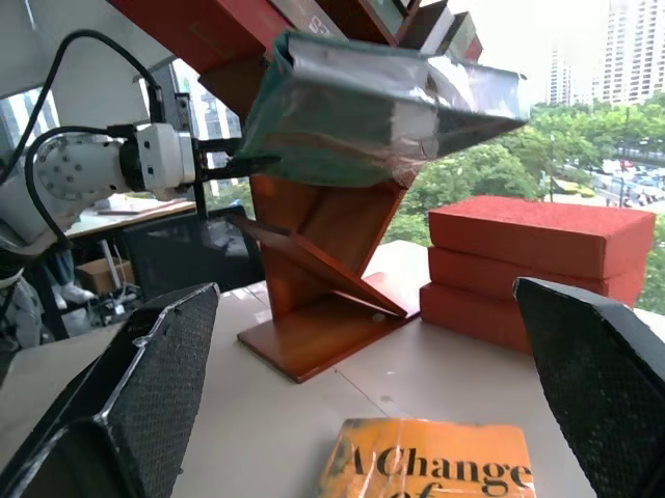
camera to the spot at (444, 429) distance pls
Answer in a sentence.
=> I'd estimate 33.0 cm.
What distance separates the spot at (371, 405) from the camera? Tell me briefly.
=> Around 41.8 cm.
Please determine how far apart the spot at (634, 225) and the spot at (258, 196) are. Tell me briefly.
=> roughly 42.6 cm
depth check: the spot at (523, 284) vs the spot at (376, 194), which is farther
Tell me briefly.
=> Looks like the spot at (376, 194).
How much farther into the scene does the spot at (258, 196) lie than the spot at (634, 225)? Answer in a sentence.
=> The gap is 12.5 cm.
